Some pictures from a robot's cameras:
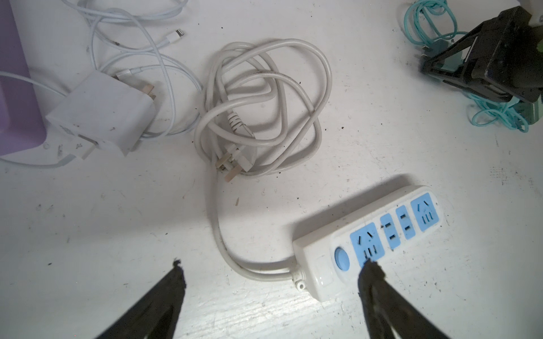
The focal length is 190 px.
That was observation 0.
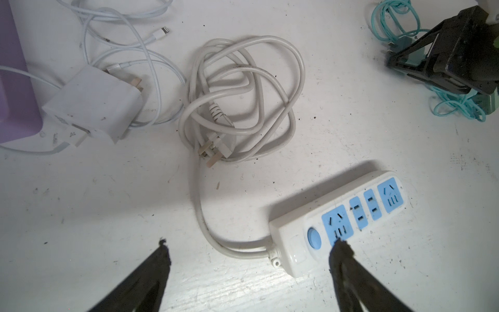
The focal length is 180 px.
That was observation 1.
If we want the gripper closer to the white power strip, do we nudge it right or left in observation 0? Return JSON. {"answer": "right"}
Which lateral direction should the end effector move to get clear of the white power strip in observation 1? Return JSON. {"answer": "left"}
